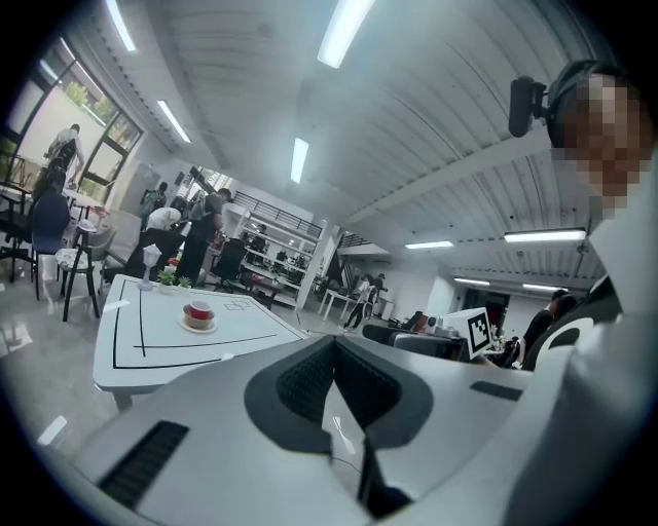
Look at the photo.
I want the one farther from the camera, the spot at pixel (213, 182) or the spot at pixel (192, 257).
spot at pixel (213, 182)
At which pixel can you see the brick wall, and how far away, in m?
can't see any brick wall
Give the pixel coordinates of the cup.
(199, 313)
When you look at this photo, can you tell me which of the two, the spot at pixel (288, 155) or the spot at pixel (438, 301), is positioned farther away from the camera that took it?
spot at pixel (438, 301)
